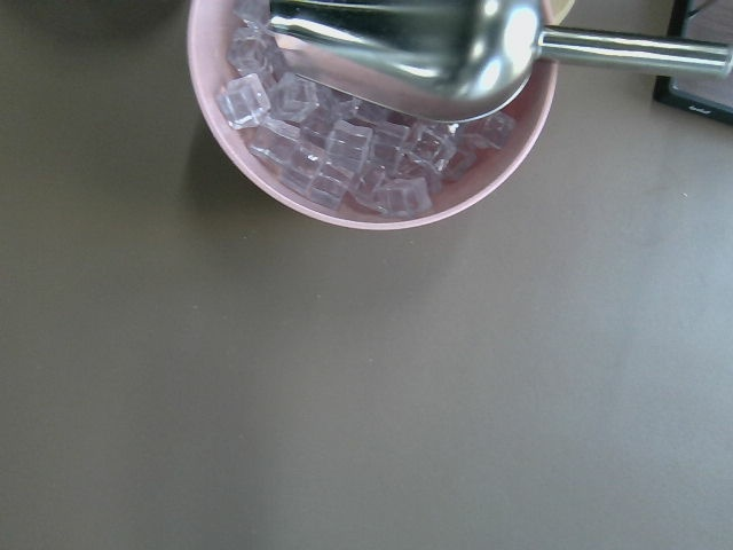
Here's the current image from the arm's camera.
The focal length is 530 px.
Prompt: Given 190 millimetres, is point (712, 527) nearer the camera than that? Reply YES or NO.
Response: NO.

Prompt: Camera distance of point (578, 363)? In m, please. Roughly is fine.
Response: About 0.38 metres.

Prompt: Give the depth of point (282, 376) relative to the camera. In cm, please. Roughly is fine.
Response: About 36 centimetres.

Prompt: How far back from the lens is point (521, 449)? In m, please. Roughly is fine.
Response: About 0.37 metres.

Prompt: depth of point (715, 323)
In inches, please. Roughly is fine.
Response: About 15 inches.

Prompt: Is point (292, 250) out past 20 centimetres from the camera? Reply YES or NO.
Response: YES.

